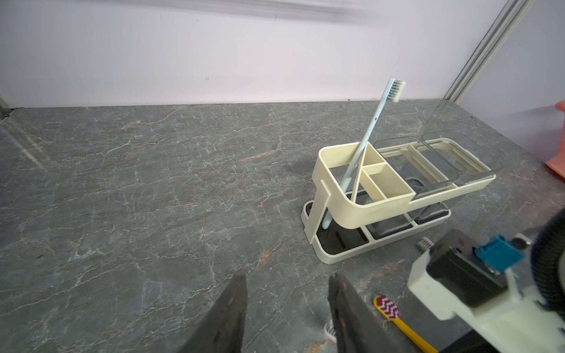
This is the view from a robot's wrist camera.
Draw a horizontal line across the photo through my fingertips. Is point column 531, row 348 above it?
No.
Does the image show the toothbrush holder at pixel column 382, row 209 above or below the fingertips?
The toothbrush holder at pixel column 382, row 209 appears above the fingertips in the image.
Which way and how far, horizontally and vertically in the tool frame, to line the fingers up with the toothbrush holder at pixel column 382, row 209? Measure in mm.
Go 91 mm right and 23 mm down.
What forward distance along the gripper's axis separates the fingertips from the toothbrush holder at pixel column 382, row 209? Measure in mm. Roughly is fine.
89 mm.
